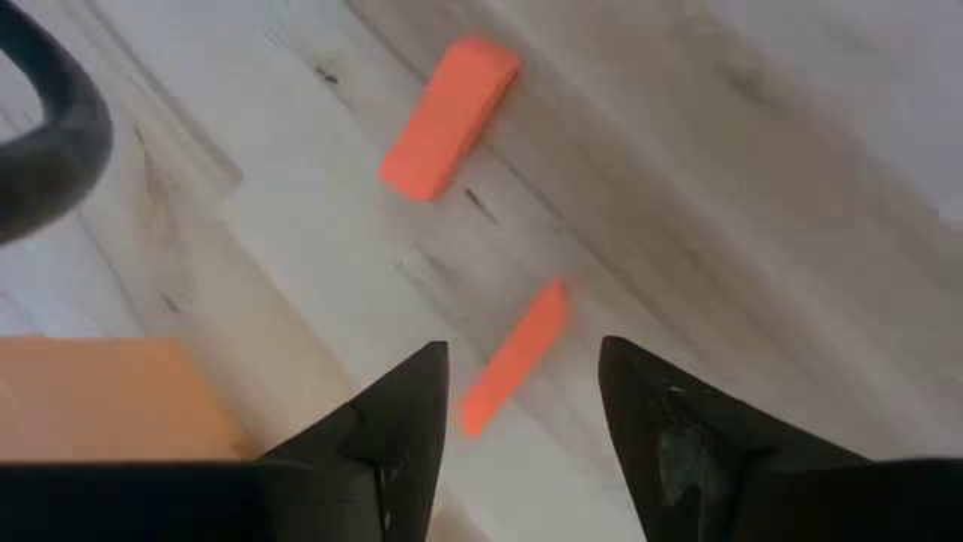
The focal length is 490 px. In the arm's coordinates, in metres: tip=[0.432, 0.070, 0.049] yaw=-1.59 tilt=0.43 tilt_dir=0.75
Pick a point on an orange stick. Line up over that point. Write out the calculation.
Orange stick: pixel (536, 331)
Where the gripper would land: (567, 325)
Error right in the image ≈ -0.010 m
Error up in the image ≈ -0.002 m
Image right, in the arm's axes = (cos(yaw), sin(yaw)) = (cos(-1.59), sin(-1.59)) = (-0.019, -1.000)
Image up, in the arm's axes = (-sin(yaw), cos(yaw)) = (1.000, -0.019)
Move = error right × image right + error up × image up = -0.010 × (-0.019, -1.000) + (-0.002) × (1.000, -0.019) = (-0.002, 0.010) m
Goal = tip + move = (0.432, 0.070) + (-0.002, 0.010) = (0.430, 0.080) m
Distance to move = √((-0.002)² + 0.010²) = 0.010 m
Lined up to begin with (within 0.02 m)? 0.010 < 0.02, so yes
